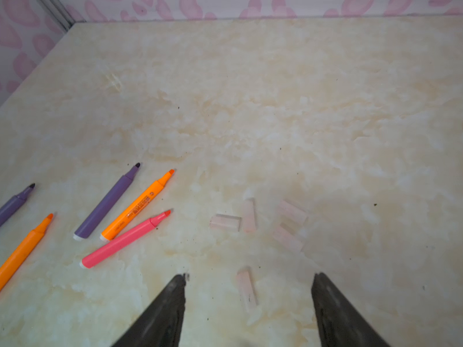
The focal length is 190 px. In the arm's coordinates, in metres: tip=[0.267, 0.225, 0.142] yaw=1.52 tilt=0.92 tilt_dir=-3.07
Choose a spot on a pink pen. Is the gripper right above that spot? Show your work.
Pink pen: at (149, 224)
Spot straight below the gripper: (264, 278)
Error right in the image ≈ -0.147 m
Error up in the image ≈ 0.059 m
Image right, in the arm's axes = (cos(yaw), sin(yaw)) = (cos(1.52), sin(1.52)) = (0.051, 0.999)
Image up, in the arm's axes = (-sin(yaw), cos(yaw)) = (-0.999, 0.051)
Move = error right × image right + error up × image up = -0.147 × (0.051, 0.999) + 0.059 × (-0.999, 0.051) = (-0.066, -0.144) m
Goal = tip + move = (0.267, 0.225) + (-0.066, -0.144) = (0.201, 0.081) m
Distance to move = √((-0.066)² + (-0.144)²) = 0.158 m
Lined up (within 0.02 m)? 0.158 ≥ 0.02, so no
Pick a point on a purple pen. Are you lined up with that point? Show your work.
Purple pen: at (113, 195)
Spot straight below the gripper: (264, 278)
Error right in the image ≈ -0.214 m
Error up in the image ≈ 0.100 m
Image right, in the arm's axes = (cos(yaw), sin(yaw)) = (cos(1.52), sin(1.52)) = (0.051, 0.999)
Image up, in the arm's axes = (-sin(yaw), cos(yaw)) = (-0.999, 0.051)
Move = error right × image right + error up × image up = -0.214 × (0.051, 0.999) + 0.100 × (-0.999, 0.051) = (-0.111, -0.209) m
Goal = tip + move = (0.267, 0.225) + (-0.111, -0.209) = (0.156, 0.016) m
Distance to move = √((-0.111)² + (-0.209)²) = 0.237 m
Lined up (within 0.02 m)? 0.237 ≥ 0.02, so no
